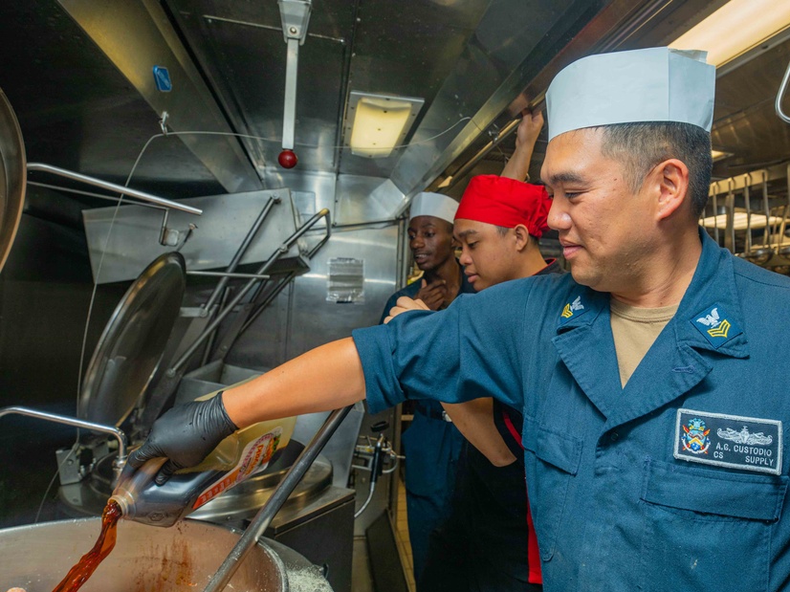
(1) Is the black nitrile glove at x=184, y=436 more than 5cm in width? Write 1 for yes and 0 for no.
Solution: 1
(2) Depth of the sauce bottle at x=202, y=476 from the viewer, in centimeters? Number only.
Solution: 88.7
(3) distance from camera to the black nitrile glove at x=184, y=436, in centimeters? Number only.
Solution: 84.6
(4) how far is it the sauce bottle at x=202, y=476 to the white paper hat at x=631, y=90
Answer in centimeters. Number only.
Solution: 79.4
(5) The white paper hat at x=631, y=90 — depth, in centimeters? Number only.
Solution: 85.4
